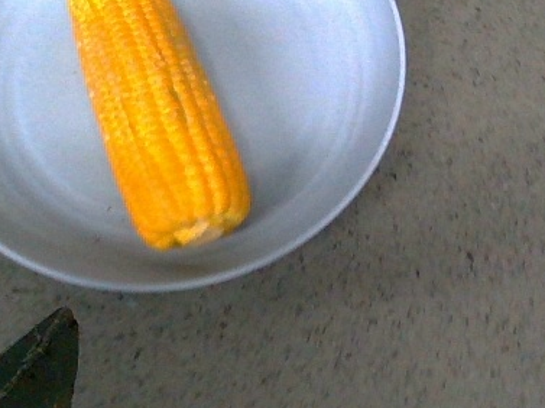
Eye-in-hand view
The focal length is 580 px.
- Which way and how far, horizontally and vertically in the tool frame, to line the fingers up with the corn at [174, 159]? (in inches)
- Move the gripper 1.7in to the left and 1.3in down.
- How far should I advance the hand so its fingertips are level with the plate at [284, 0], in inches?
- I'd say 9.1in.
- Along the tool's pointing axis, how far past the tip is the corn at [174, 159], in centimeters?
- 12.5cm from the fingertips.
